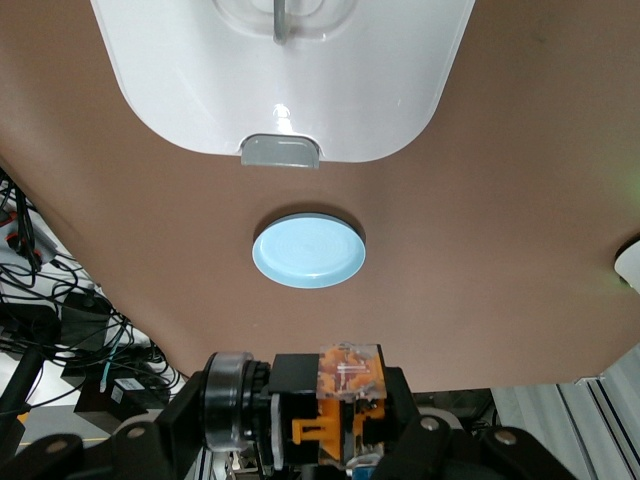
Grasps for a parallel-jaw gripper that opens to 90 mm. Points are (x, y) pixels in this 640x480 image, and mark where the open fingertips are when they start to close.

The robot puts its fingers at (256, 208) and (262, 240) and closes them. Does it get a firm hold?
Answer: No

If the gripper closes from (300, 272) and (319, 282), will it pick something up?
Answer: No

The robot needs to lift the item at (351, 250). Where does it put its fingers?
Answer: [[341, 249], [369, 249]]

